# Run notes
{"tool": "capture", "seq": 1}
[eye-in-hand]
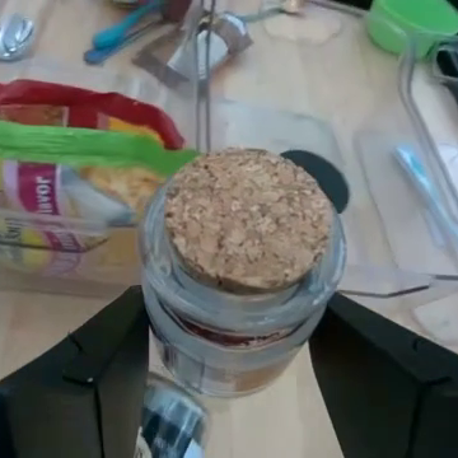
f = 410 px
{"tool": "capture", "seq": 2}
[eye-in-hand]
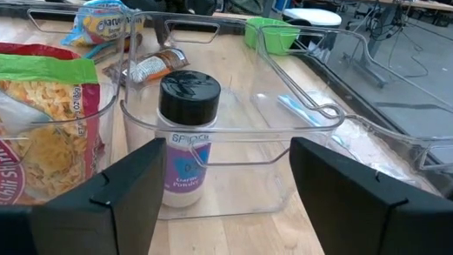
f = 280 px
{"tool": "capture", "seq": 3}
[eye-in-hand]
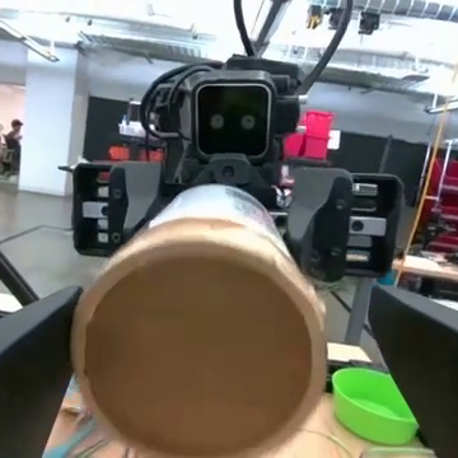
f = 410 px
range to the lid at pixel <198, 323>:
94 millimetres
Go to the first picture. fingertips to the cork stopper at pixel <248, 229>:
44 millimetres
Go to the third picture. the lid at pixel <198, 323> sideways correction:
left 8 millimetres
